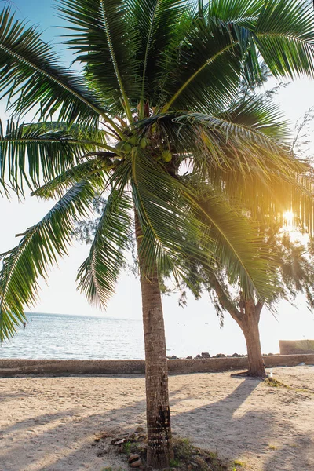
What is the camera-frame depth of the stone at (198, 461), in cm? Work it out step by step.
Edges: (191, 457), (205, 468)
True size across the line of sight ≈ 21.5 cm
Apparent size = √((205 - 191)² + (468 - 457)²) = 18 px
Focal length ≈ 360 px
Depth = focal length · true size / apparent size = 360 · 21.5 / 18 = 430.0 cm
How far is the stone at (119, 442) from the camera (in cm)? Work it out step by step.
Edges: (111, 443), (126, 439)
True size across the line of sight ≈ 21.4 cm
Apparent size = √((126 - 111)² + (443 - 439)²) = 16 px
Depth = focal length · true size / apparent size = 360 · 21.4 / 16 = 481.5 cm
